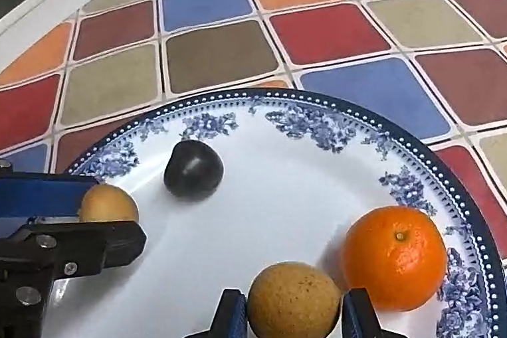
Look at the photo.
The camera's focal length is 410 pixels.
Q: If the arm picks up objects in order from the left of the image to the right, which does it grab first, the plum or the orange located at <395, 257>?
a. the plum
b. the orange
A: a
Q: If tape were laid horizontally from the left edge of the picture, which would it reach using less tape, the plum or the orange located at <395, 257>?
a. the plum
b. the orange
A: a
